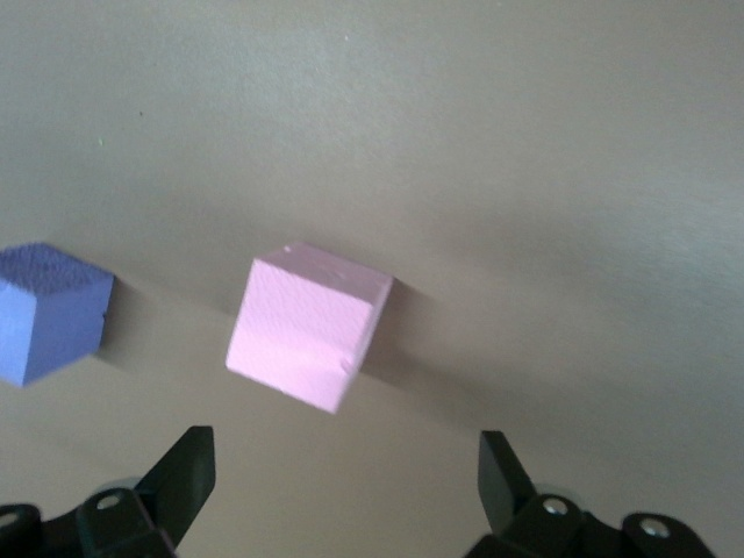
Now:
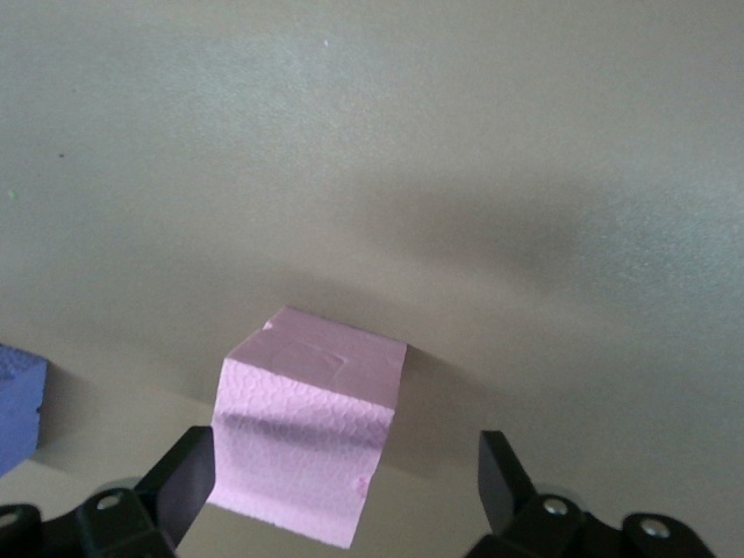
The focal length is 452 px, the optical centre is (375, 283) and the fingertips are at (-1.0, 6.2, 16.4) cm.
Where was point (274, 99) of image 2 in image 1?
[305, 79]
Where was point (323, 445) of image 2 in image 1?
[319, 329]
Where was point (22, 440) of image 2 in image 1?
[91, 336]
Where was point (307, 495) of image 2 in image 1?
[305, 368]
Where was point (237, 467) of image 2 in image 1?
[255, 342]
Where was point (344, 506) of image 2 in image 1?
[331, 377]
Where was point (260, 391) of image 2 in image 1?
[277, 283]
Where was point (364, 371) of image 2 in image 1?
[356, 283]
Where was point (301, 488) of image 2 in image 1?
[301, 362]
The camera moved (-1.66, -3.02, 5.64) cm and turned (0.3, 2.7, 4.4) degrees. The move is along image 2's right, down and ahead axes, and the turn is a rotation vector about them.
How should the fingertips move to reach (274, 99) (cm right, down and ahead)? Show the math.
In image 1: (305, 79)
Lens distortion: small, but the parallax is too slight for a reliable depth
Estimated depth ≈ 18.5 cm
Right of the camera = (x - centre x) × depth / focal length = (274 - 375) × 18.5 / 452 = -4.1 cm
Down from the camera = (y - centre y) × depth / focal length = (99 - 283) × 18.5 / 452 = -7.5 cm
Offset = (right, down, depth) - fingertips = (-4.1, -7.5, 18.5) - (-1.0, 6.2, 16.4) = (-3.1, -13.7, 2.1) cm
Would the fingertips close on that exact spot? no
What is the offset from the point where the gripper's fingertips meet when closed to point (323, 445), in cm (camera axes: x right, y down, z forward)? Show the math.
In image 1: (319, 329)
Lens distortion: small
Without the rotation = (319, 329) rotated by (-0.3, -2.7, -4.4) degrees = (301, 337)
Shift in y = 337 - 445 = -108 px
Pixels from centre = 337 - 283 = 54 px
Depth = (focal length × move down - pixels from centre × move ahead) / shift = (452 × (-3.02) - 54 × 5.64) / (-108) = (-1365.04 - 304.56) / (-108) = -1669.6 / (-108) = 15.5 cm
Right of the camera = (x - centre x) × depth / focal length = (323 - 375) × 15.5 / 452 = -1.8 cm
Down from the camera = (y - centre y) × depth / focal length = (445 - 283) × 15.5 / 452 = 5.6 cm
Offset = (right, down, depth) - fingertips = (-1.8, 5.6, 15.5) - (-1.0, 6.2, 16.4) = (-0.8, -0.6, -0.9) cm
Would the fingertips close on that exact spot? yes
